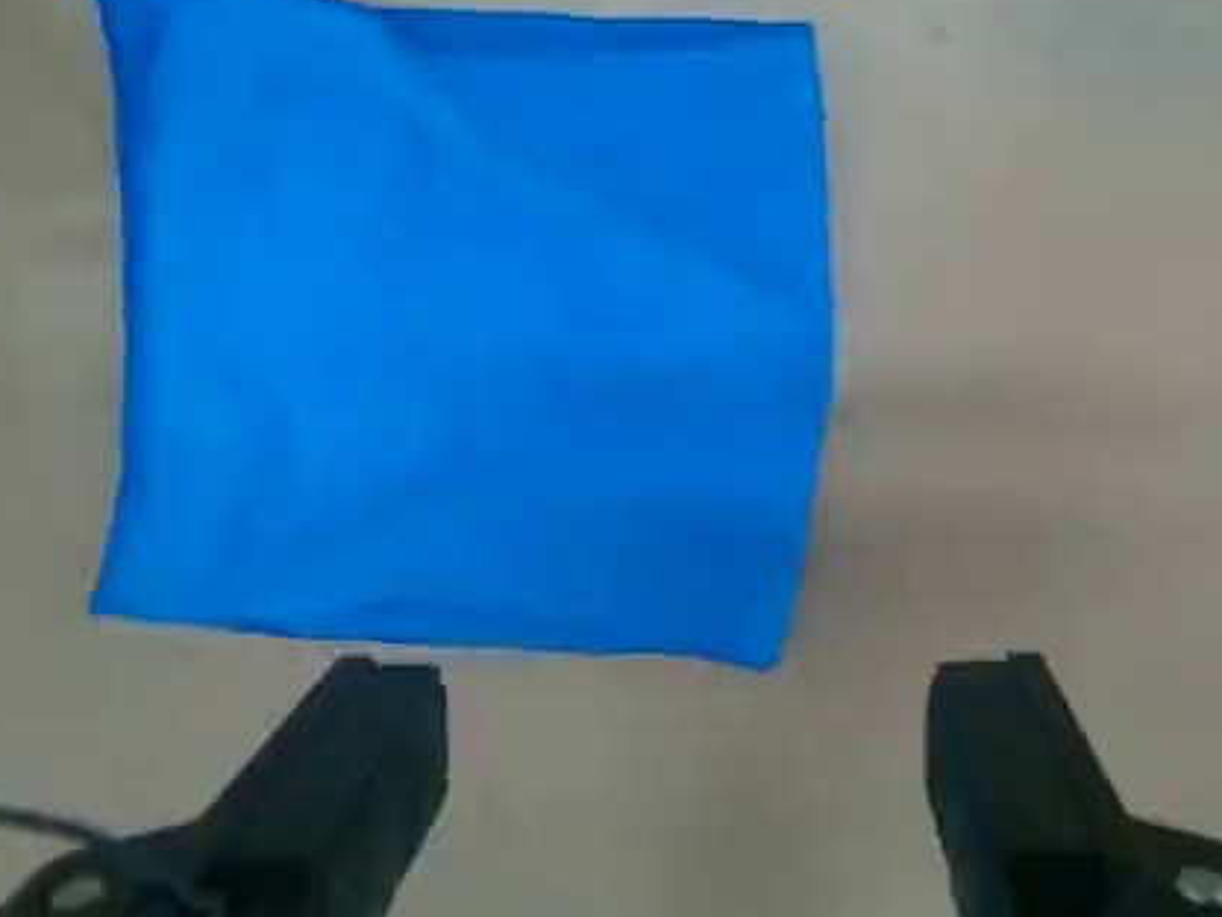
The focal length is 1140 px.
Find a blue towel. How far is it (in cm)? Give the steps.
Location: (480, 315)
Endpoints: (125, 295), (831, 340)
Apparent span = √((831 - 125)² + (340 - 295)²) = 707 px
Physical span ≈ 37.8 cm
Distance from the camera = focal length × physical span / apparent span = 1140 × 37.8 / 707 = 61.0 cm
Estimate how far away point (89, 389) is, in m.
0.619
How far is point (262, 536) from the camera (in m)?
0.623
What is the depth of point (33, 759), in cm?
65.1
